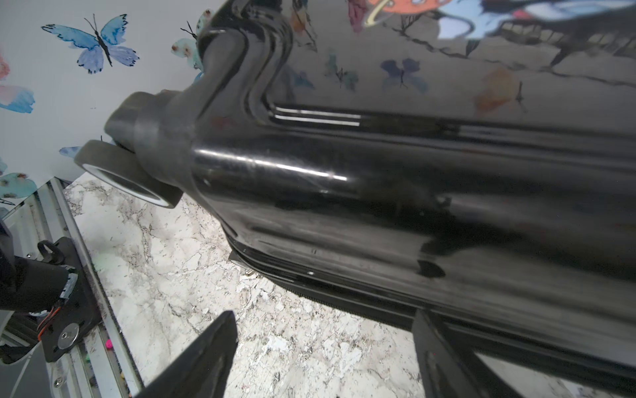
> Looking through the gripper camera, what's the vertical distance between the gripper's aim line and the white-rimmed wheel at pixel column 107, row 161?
2.0 inches up.
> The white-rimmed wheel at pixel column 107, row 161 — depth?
About 4.7 inches.
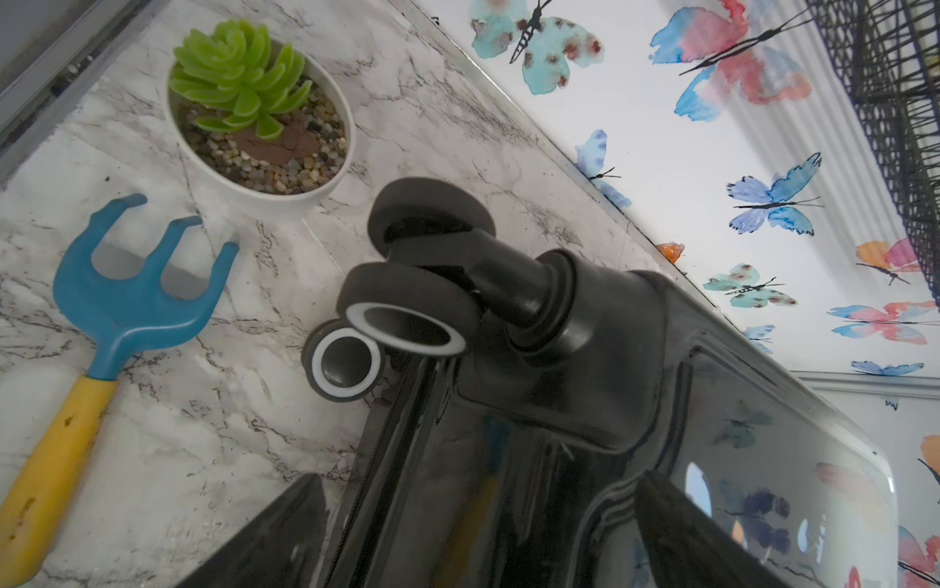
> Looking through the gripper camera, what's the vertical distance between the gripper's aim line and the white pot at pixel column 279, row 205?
1.8 inches up.
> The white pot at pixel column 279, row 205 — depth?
About 7.6 inches.
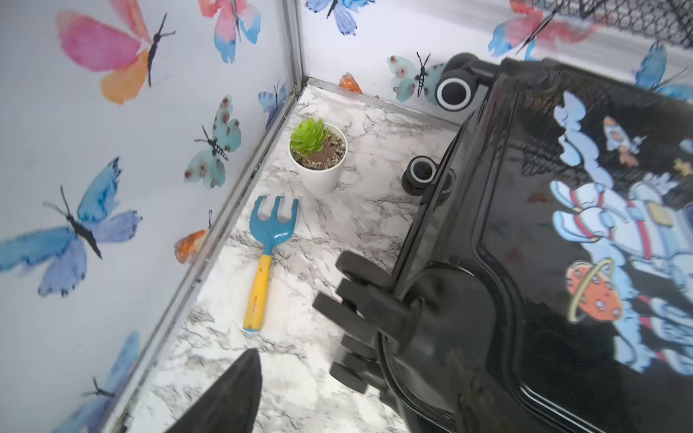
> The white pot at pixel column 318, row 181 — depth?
About 15.6 inches.
